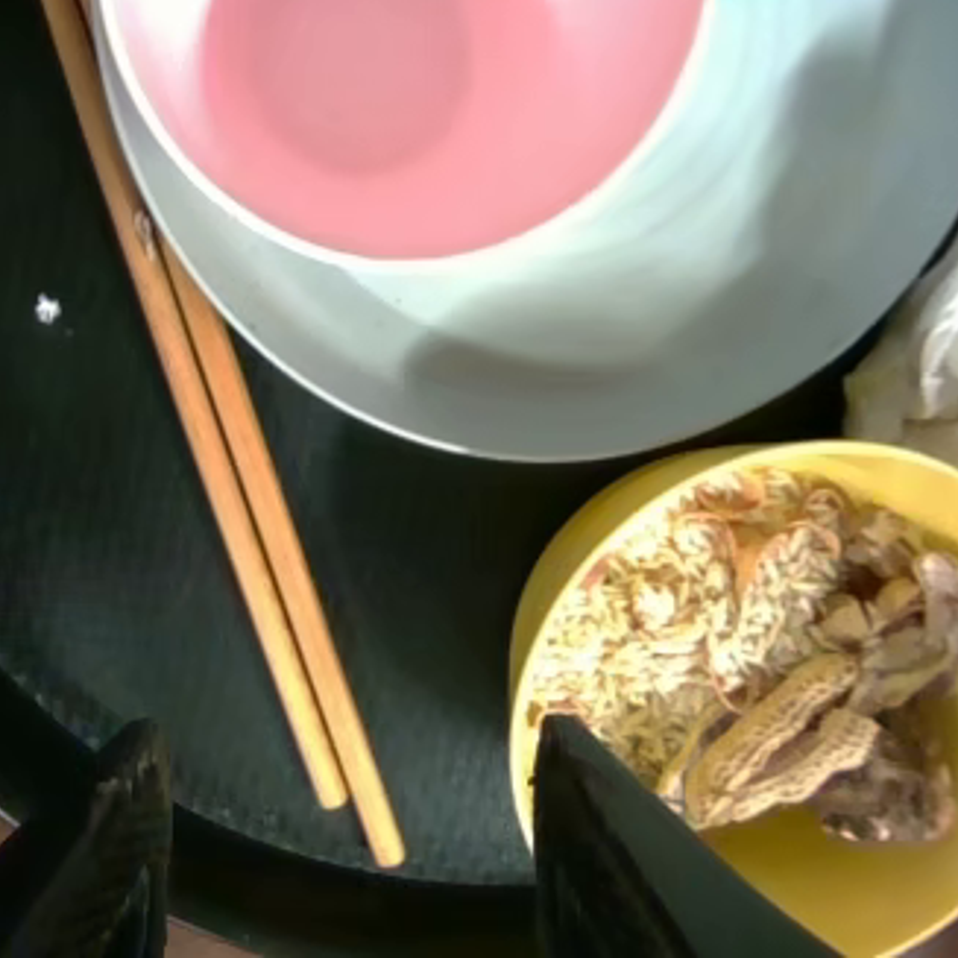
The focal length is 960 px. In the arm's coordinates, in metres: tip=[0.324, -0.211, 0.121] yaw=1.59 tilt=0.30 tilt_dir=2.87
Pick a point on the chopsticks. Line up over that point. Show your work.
Chopsticks: pixel (206, 446)
Going straight down, the gripper lands at: (305, 487)
Offset right in the image: about -0.022 m
Offset up in the image: about 0.011 m
Image right, in the arm's axes = (cos(yaw), sin(yaw)) = (cos(1.59), sin(1.59)) = (-0.019, 1.000)
Image up, in the arm's axes = (-sin(yaw), cos(yaw)) = (-1.000, -0.019)
Move = offset right * image right + offset up * image up = -0.022 * (-0.019, 1.000) + 0.011 * (-1.000, -0.019) = (-0.011, -0.022) m
New position = tip + move = (0.324, -0.211) + (-0.011, -0.022) = (0.313, -0.233) m
Length of the move = sqrt((-0.011)^2 + (-0.022)^2) = 0.025 m
Lined up to begin with (within 0.02 m)? 0.025 >= 0.02, so no
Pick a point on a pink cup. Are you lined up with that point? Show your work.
Pink cup: pixel (402, 51)
Going straight down, the gripper lands at: (305, 487)
Offset right in the image: about 0.019 m
Offset up in the image: about 0.095 m
Image right, in the arm's axes = (cos(yaw), sin(yaw)) = (cos(1.59), sin(1.59)) = (-0.019, 1.000)
Image up, in the arm's axes = (-sin(yaw), cos(yaw)) = (-1.000, -0.019)
Move = offset right * image right + offset up * image up = 0.019 * (-0.019, 1.000) + 0.095 * (-1.000, -0.019) = (-0.095, 0.017) m
New position = tip + move = (0.324, -0.211) + (-0.095, 0.017) = (0.229, -0.194) m
Length of the move = sqrt((-0.095)^2 + 0.017^2) = 0.097 m
Lined up (within 0.02 m)? 0.097 >= 0.02, so no
